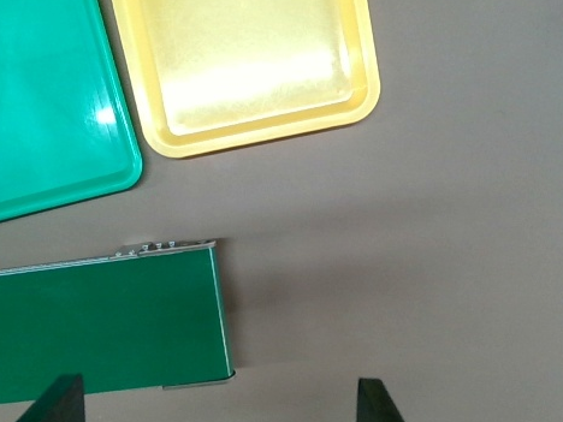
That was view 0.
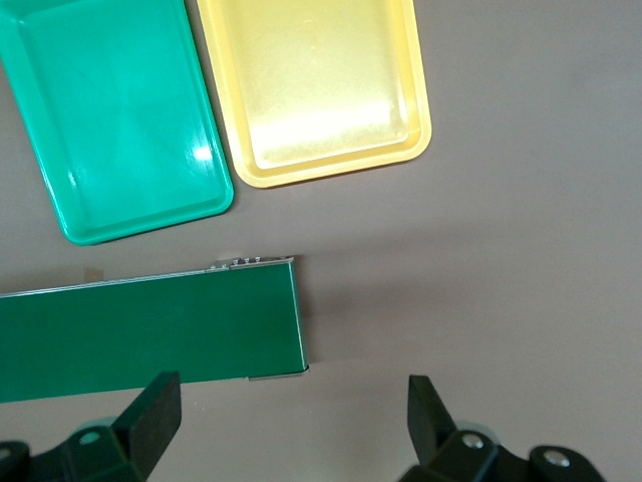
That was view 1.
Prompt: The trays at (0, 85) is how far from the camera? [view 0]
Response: It's roughly 523 mm from the lens.

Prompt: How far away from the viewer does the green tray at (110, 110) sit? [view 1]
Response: The camera is 537 mm from the green tray at (110, 110).

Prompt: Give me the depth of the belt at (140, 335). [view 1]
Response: 515 mm or so.

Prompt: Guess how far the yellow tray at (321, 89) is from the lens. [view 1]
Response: Its depth is about 525 mm.

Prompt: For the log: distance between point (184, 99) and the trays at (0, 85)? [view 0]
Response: Approximately 216 mm.

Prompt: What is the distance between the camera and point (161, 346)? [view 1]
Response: Point (161, 346) sits about 517 mm away.

